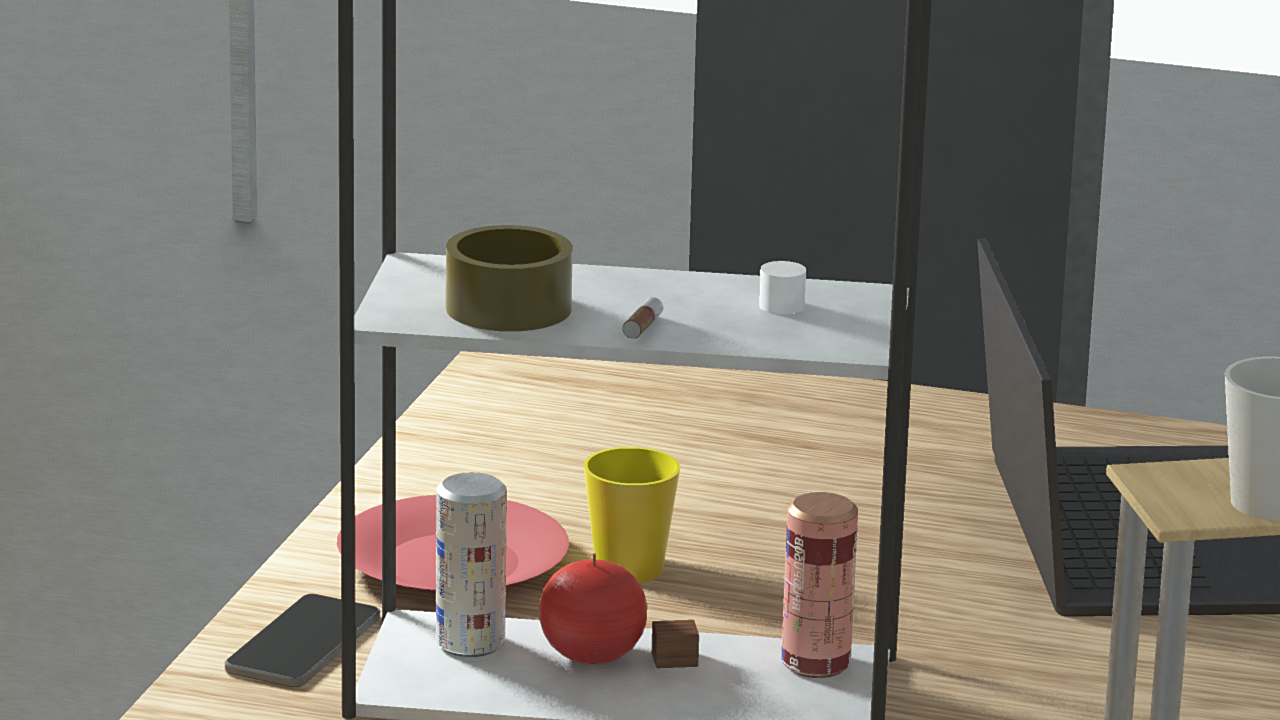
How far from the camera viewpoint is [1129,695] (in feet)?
8.672

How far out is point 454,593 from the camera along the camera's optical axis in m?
2.911

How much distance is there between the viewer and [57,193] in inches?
252.04

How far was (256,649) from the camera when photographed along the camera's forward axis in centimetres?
294.1

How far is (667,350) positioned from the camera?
272.3 cm

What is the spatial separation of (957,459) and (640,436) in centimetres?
27.7

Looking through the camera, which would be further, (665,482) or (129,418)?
(129,418)

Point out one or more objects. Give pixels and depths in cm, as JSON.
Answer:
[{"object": "cap", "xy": [782, 287], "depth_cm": 278.6}, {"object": "phone", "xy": [298, 641], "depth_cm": 295.6}]

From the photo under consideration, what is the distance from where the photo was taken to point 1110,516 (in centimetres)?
320.3

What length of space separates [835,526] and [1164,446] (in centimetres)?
57.5

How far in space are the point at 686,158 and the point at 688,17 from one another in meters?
0.848

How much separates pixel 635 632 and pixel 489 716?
135 millimetres

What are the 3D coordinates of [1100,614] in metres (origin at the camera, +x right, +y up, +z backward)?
(0.365, -0.201, -3.048)

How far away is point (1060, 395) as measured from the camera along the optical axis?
468.9 centimetres

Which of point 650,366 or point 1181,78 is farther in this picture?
point 1181,78

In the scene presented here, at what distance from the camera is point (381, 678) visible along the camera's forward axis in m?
2.895

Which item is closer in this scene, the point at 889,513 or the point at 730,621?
the point at 889,513

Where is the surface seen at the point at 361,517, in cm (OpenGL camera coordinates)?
(-22.7, -12.9, -314.3)
